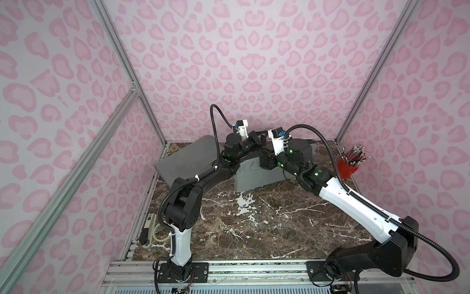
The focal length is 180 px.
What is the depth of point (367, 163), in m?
1.01
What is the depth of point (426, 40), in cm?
68.2
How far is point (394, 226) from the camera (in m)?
0.42
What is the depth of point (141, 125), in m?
1.03
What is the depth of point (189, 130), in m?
1.21
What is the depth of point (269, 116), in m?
1.14
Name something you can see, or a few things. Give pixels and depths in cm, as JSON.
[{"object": "bundle of pens", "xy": [356, 150], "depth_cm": 93.4}]
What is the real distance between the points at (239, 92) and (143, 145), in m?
0.62
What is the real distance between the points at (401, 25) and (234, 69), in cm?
71.4
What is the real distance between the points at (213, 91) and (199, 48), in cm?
21.5
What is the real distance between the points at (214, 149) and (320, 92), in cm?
70.6
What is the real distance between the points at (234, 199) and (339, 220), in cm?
52.6
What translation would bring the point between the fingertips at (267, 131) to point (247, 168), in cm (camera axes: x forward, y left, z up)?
-4.4, 9.3, -16.1
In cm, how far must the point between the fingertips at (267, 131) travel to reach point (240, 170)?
21.4
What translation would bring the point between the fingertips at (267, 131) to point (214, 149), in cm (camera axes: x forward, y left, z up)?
-12.8, 22.0, -8.5
